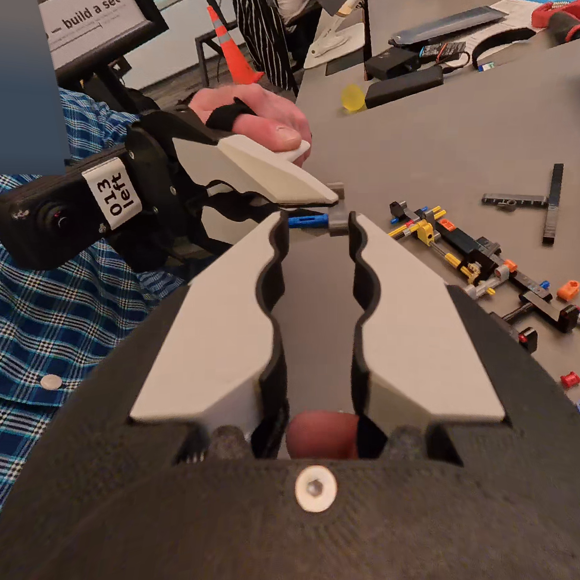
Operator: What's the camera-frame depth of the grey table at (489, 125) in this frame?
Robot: 38.7 cm
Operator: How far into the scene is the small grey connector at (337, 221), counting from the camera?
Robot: 14.5 cm
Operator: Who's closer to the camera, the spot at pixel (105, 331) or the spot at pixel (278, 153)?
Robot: the spot at pixel (278, 153)
